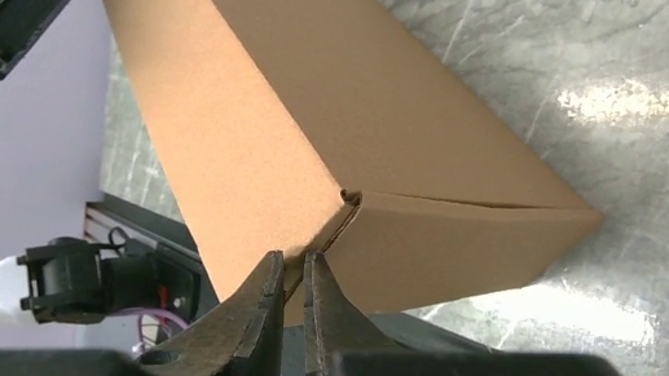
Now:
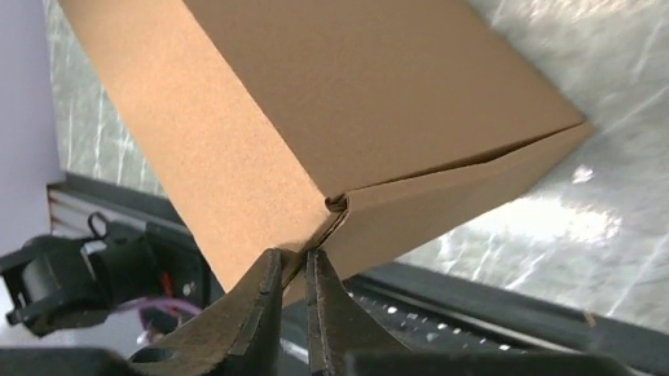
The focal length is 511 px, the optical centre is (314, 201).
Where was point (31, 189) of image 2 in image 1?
[70, 201]
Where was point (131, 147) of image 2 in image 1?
[156, 174]
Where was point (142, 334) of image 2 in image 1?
[138, 342]
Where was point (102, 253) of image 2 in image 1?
[113, 261]
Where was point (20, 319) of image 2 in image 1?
[30, 306]
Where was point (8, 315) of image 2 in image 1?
[22, 301]
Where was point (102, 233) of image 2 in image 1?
[118, 243]
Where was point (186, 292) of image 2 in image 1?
[177, 306]
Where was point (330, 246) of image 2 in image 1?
moved
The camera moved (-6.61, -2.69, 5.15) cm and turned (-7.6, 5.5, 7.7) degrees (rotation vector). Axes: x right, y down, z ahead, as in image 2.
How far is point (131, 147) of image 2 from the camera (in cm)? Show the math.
In image 1: (156, 174)
Lens distortion: small
Corrected for the turn = (156, 174) rotated by (7.6, -5.5, -7.7) degrees = (91, 129)
Parallax in x = 91 - 131 = -40 px
Pixels from centre = 91 - 314 = -223 px
Depth = (focal length · move right - pixels from centre · move ahead) / parallax = (511 · (-6.61) - (-223) · 5.15) / (-40) = (-3377.71 - (-1148.45)) / (-40) = -2229.26 / (-40) = 55.7 cm
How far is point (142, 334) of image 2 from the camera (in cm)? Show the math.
In image 1: (138, 342)
Lens distortion: small
Corrected for the turn = (138, 342) rotated by (7.6, -5.5, -7.7) degrees = (104, 301)
Parallax in x = 104 - 142 = -38 px
Pixels from centre = 104 - 314 = -210 px
Depth = (focal length · move right - pixels from centre · move ahead) / parallax = (511 · (-6.61) - (-210) · 5.15) / (-38) = (-3377.71 - (-1081.5)) / (-38) = -2296.21 / (-38) = 60.4 cm
